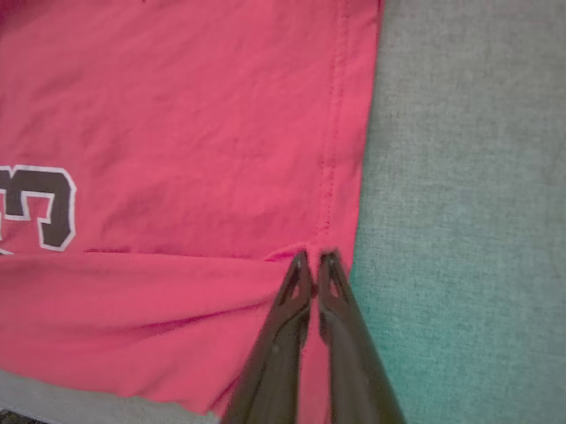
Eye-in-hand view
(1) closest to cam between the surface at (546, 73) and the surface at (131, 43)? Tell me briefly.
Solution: Pretty sure it's the surface at (546, 73).
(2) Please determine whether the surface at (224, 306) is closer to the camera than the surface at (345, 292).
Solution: no
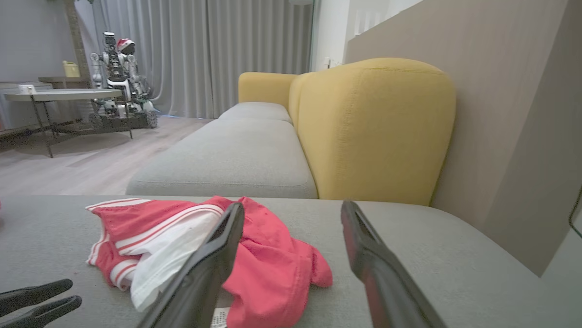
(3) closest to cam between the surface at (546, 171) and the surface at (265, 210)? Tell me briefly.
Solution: Pretty sure it's the surface at (265, 210).
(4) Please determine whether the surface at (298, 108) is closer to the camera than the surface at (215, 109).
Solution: yes
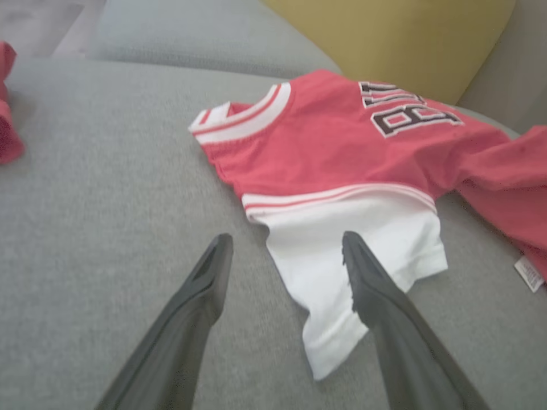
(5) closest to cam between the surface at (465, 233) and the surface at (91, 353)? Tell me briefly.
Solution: Pretty sure it's the surface at (91, 353).
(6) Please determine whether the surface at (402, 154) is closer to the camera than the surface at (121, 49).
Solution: yes
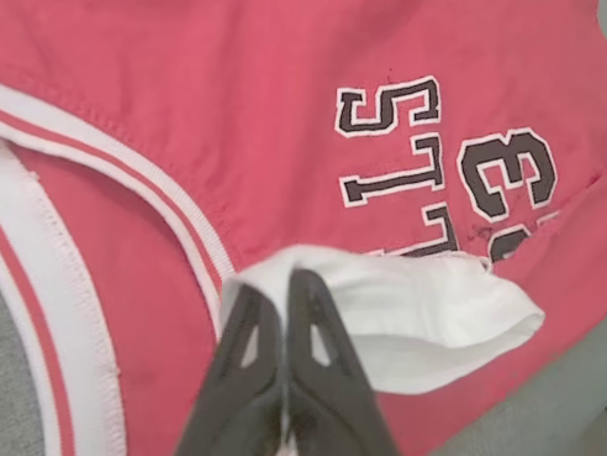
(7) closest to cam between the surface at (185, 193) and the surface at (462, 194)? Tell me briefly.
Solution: Pretty sure it's the surface at (185, 193).
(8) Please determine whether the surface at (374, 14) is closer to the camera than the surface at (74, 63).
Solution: no
